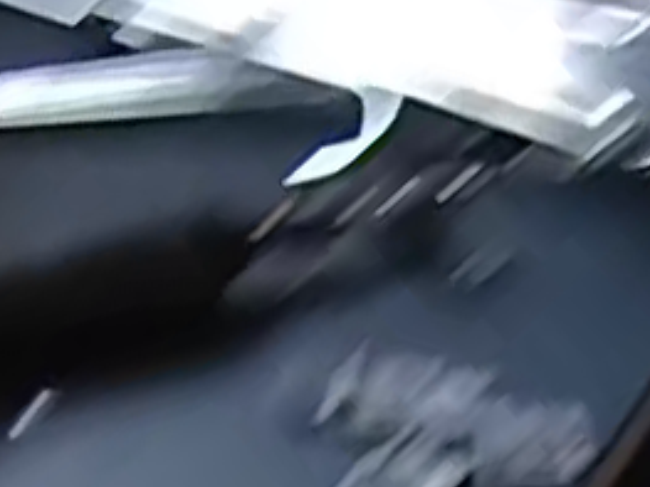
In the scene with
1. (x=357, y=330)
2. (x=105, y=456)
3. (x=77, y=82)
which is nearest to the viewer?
(x=105, y=456)

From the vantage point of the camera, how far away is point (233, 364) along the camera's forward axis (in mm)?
476

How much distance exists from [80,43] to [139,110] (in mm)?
54

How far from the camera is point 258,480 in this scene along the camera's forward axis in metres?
0.429

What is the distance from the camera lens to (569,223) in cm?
51.3

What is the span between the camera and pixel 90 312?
1.544 ft

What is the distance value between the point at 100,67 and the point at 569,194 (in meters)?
0.203

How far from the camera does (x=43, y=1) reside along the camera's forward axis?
2.074 ft

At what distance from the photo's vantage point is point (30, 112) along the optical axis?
587mm

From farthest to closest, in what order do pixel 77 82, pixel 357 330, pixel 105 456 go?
pixel 77 82
pixel 357 330
pixel 105 456

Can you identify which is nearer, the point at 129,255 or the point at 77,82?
the point at 129,255

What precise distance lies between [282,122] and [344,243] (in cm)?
7.7

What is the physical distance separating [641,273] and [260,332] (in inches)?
5.34

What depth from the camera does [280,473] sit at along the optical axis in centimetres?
43.1

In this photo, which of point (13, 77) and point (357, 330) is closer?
point (357, 330)

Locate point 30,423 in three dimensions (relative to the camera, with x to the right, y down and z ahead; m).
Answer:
(-0.094, 0.057, 0.450)

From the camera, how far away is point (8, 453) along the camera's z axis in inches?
17.25

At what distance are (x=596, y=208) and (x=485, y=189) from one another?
3.9 cm

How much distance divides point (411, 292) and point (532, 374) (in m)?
0.051

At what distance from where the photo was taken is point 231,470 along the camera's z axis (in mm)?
433

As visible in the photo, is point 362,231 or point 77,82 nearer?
point 362,231

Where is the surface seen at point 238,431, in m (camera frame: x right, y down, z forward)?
(-0.027, 0.059, 0.448)

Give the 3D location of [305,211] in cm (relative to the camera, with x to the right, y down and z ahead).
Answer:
(-0.7, -1.1, 52.1)
